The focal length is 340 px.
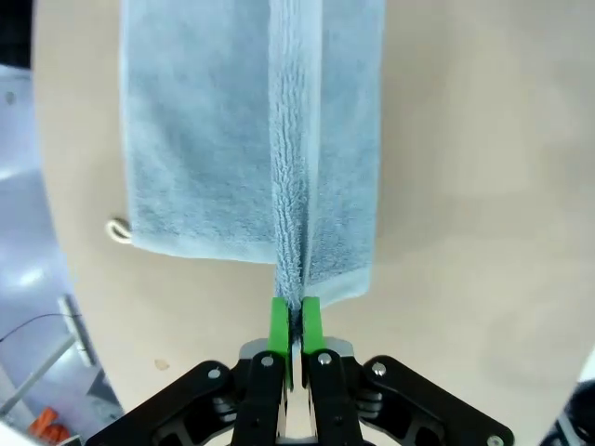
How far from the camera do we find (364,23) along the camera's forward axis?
0.647 ft

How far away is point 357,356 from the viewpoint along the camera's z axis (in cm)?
29.2

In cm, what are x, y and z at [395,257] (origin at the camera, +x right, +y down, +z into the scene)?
(7.7, 2.2, 25.4)

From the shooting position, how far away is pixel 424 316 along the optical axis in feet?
0.883

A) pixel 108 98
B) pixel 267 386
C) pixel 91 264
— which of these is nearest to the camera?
pixel 267 386

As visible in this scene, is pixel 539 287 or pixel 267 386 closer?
pixel 267 386

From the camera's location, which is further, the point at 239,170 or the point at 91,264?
the point at 91,264

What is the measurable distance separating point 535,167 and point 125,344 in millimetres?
436

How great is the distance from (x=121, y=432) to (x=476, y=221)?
0.256 meters

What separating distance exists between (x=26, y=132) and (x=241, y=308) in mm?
1682

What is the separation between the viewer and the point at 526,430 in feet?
1.018

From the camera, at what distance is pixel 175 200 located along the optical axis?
0.262 meters

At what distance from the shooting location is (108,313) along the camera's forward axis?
12.72 inches

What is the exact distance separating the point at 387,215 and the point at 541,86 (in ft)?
0.533

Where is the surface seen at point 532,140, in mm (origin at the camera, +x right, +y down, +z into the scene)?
(180, -68, 206)

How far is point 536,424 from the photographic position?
305 mm

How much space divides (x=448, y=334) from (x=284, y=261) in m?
0.202

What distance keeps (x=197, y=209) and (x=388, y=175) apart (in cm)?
14.9

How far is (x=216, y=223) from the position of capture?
26.4 cm

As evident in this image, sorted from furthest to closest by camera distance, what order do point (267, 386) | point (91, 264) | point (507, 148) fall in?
point (91, 264) > point (507, 148) > point (267, 386)

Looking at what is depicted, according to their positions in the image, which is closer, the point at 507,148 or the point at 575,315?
the point at 507,148

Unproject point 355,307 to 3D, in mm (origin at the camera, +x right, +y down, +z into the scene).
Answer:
(50, 65, 274)

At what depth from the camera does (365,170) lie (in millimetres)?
232
